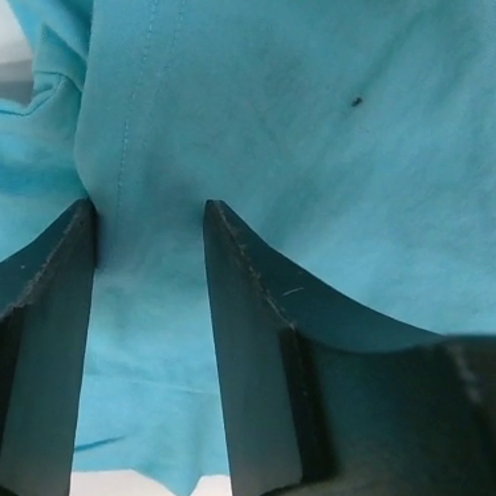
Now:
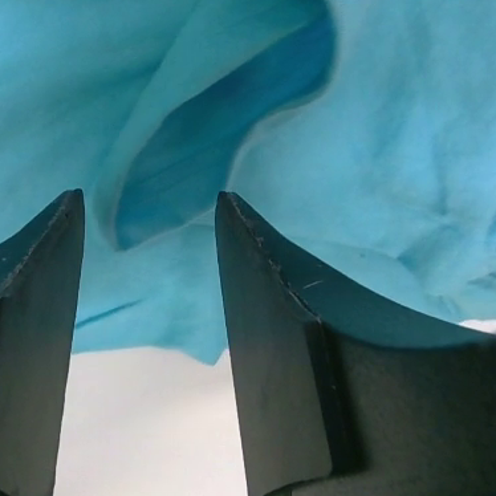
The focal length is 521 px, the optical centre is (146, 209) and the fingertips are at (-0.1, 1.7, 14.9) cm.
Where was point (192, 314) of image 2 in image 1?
[169, 456]
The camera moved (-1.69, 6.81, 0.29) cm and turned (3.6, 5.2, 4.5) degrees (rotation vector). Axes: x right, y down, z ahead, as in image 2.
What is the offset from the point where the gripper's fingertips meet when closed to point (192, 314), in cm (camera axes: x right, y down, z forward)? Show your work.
Match in image 1: (169, 456)
Lens distortion: small
Corrected for the turn = (169, 456) rotated by (-3.6, -5.2, -4.5) degrees = (143, 496)
Parallax in y = 496 - 314 = 182 px
Pixels from centre = 496 - 209 = 287 px
Depth = (focal length × move down - pixels from centre × move ahead) / parallax = (521 × 6.81 - 287 × 0.29) / 182 = (3548.01 - 83.23) / 182 = 3464.78 / 182 = 19.0 cm
Right of the camera = (x - centre x) × depth / focal length = (192 - 146) × 19.0 / 521 = 1.7 cm
Down from the camera = (y - centre y) × depth / focal length = (314 - 209) × 19.0 / 521 = 3.8 cm
From the fingertips = (right, down, depth) - fingertips = (1.7, 3.8, 19.0) - (-0.1, 1.7, 14.9) = (1.8, 2.1, 4.1) cm
Is that point where the fingertips would close? no
